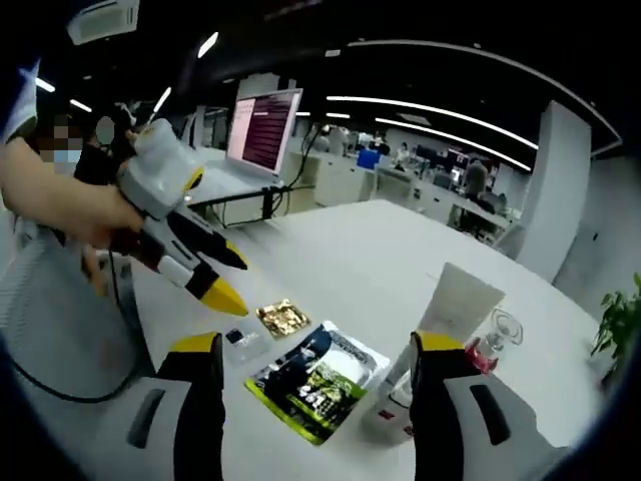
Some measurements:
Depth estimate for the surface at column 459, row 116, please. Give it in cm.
About 338.3cm.
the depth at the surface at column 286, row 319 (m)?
Roughly 0.313m from the viewpoint.
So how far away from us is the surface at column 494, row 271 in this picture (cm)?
Somewhere near 57.8cm.
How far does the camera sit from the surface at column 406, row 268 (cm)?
I'd say 51.2cm.
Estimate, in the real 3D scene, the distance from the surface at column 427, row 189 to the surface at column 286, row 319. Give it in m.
Roughly 2.388m.
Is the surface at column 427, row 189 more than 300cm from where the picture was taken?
nope
